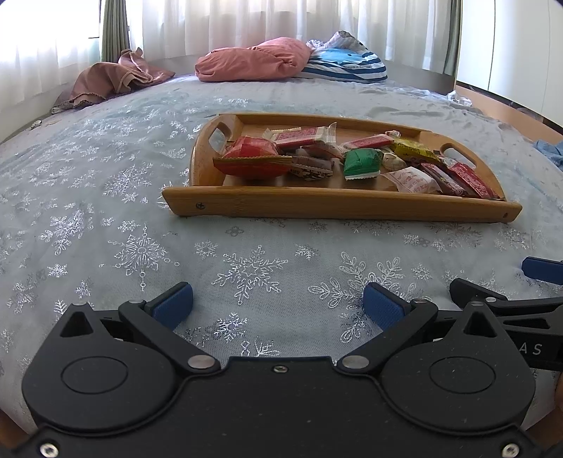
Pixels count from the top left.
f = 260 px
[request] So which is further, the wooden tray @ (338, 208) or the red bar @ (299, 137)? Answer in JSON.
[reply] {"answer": "red bar"}
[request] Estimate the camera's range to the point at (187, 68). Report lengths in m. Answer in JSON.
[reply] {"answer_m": 1.442}
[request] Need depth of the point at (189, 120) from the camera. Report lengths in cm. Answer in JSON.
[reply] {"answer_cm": 42.9}
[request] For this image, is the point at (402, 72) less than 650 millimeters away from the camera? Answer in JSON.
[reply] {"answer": false}
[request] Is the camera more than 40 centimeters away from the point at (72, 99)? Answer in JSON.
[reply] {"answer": true}
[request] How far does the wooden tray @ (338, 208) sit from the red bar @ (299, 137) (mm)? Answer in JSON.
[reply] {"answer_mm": 110}
